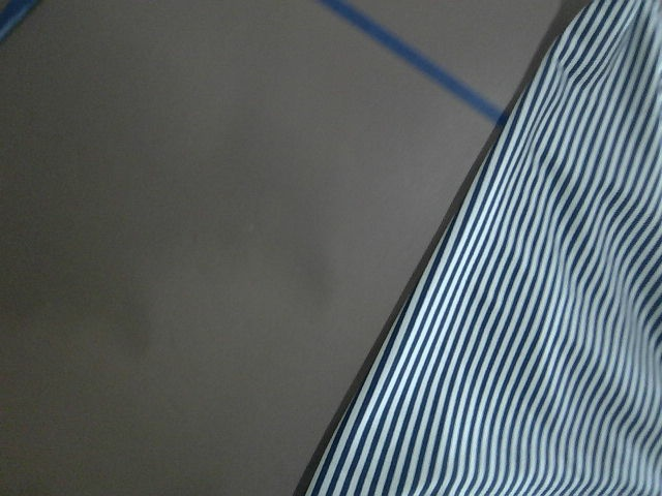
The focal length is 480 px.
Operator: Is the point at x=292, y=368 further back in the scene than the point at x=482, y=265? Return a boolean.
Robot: false
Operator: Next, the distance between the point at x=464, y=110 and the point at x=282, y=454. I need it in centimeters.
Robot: ~24.0 cm
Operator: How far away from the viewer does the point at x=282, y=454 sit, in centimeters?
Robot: ~25.7 cm
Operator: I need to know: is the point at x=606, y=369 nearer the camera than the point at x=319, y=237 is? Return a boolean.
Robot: false
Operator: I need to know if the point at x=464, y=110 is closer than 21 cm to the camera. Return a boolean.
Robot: false
